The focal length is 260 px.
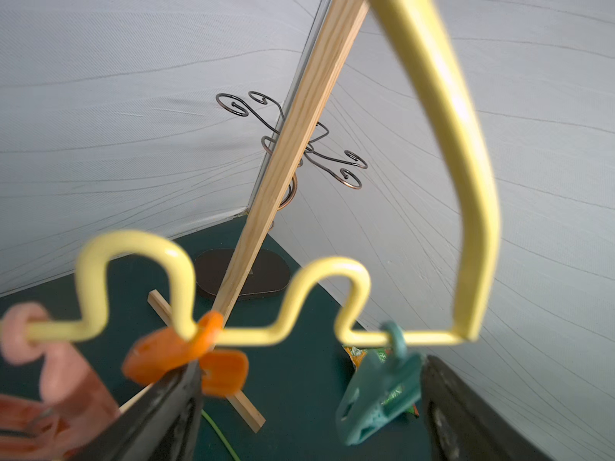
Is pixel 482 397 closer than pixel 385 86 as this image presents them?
No

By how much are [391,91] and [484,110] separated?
16.3 centimetres

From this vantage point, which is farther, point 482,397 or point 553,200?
point 482,397

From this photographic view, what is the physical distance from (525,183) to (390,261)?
0.279 m

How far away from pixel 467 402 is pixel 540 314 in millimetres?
552

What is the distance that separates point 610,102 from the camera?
1.110 ft

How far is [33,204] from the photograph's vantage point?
0.353 metres

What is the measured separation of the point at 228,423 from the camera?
38.1 centimetres

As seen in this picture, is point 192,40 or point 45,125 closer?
point 45,125

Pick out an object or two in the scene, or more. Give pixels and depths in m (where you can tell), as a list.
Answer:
- pale yellow arched hanger (467, 160)
- teal clothespin (379, 391)
- small orange clothespin (186, 351): 0.086 m

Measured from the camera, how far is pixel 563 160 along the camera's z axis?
382 millimetres

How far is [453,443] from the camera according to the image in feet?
0.254

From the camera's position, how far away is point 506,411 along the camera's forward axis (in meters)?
0.543

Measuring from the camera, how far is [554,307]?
0.445 m

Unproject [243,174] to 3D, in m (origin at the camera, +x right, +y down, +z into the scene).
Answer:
(-0.160, -0.133, 0.645)

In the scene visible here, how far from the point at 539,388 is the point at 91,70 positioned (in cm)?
86.7

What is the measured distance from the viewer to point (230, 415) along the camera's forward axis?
388 millimetres

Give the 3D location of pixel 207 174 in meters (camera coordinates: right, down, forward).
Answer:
(-0.215, -0.114, 0.556)
